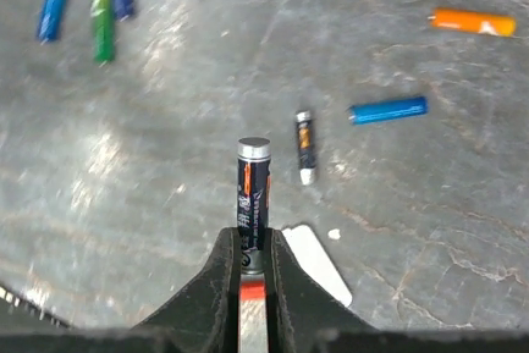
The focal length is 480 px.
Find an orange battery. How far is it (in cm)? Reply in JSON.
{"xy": [472, 22], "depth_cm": 25.3}
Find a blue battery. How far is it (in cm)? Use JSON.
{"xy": [403, 108], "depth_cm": 26.6}
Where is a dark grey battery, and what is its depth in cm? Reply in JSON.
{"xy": [252, 148], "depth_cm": 13.5}
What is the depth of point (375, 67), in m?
0.271
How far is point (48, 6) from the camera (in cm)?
26.8
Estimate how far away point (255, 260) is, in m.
0.148
